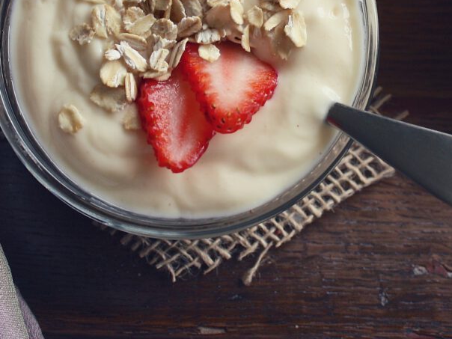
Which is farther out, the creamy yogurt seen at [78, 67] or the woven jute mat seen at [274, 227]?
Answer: The woven jute mat.
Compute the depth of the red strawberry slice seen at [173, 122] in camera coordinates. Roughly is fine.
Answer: About 33 cm from the camera.
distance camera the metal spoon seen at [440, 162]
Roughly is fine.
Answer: Close to 31 cm.
